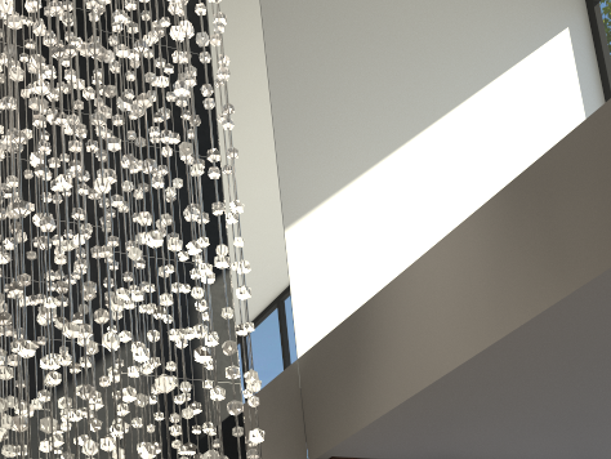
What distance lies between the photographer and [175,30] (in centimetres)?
339

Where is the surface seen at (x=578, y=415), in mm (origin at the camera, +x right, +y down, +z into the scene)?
(1149, 771, 4606)

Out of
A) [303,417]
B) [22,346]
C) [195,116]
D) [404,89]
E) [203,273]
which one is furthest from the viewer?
[404,89]

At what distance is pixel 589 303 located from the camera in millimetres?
3572

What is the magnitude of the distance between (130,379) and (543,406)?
67.2 inches

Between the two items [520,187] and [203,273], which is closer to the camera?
[203,273]

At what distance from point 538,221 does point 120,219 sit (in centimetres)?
202

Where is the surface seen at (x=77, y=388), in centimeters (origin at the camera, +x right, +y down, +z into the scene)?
(-73, 50, 355)

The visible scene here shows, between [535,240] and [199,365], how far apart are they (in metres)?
1.74

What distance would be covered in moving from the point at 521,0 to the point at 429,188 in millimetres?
1672

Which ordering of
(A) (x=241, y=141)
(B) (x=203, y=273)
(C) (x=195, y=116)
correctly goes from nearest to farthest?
(B) (x=203, y=273)
(C) (x=195, y=116)
(A) (x=241, y=141)

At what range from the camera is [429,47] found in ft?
21.2

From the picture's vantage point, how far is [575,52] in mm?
7072

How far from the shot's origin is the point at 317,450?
4.78 metres

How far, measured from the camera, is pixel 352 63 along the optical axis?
6.11 metres

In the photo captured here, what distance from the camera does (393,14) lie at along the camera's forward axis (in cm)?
643

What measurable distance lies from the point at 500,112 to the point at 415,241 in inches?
45.6

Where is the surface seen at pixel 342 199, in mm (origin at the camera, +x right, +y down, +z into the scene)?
(182, -137, 5643)

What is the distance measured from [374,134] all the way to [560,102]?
144cm

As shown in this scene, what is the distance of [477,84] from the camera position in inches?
256

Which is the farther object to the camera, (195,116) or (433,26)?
(433,26)

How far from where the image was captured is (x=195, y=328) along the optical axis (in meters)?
3.18

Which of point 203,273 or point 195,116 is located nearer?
point 203,273
